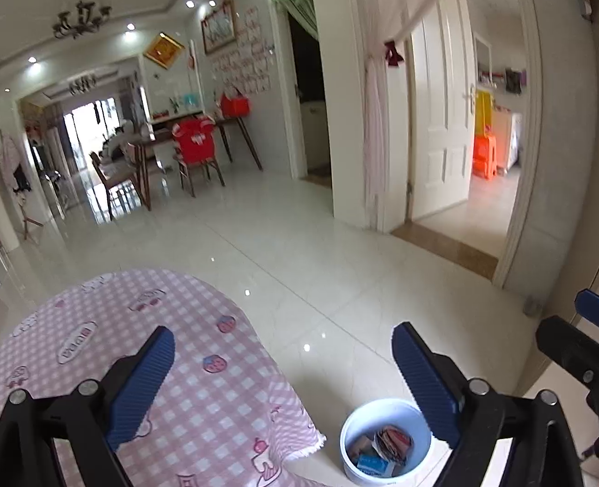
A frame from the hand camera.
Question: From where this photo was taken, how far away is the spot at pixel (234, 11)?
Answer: The depth is 231.7 cm.

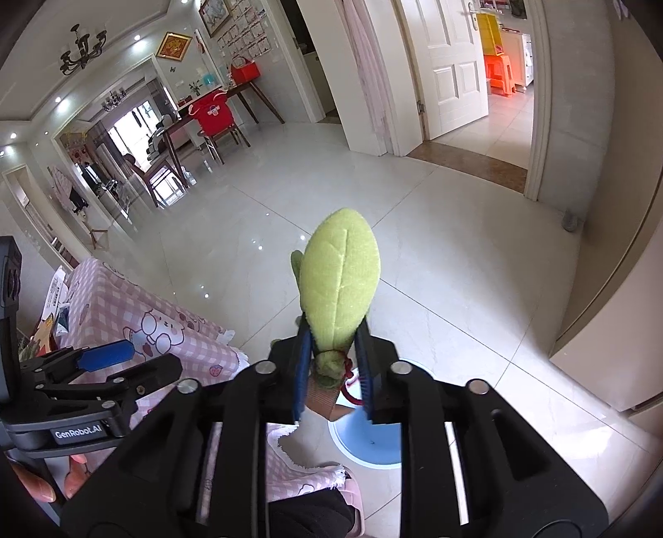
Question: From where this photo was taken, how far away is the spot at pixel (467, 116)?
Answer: The depth is 152.6 cm.

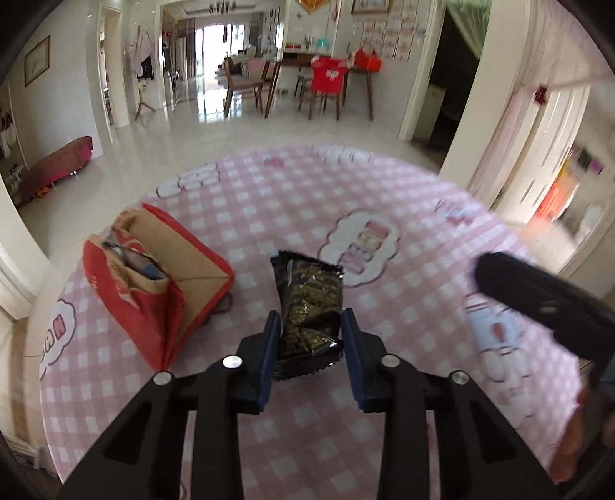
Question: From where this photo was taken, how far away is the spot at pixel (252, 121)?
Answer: The depth is 219.3 cm.

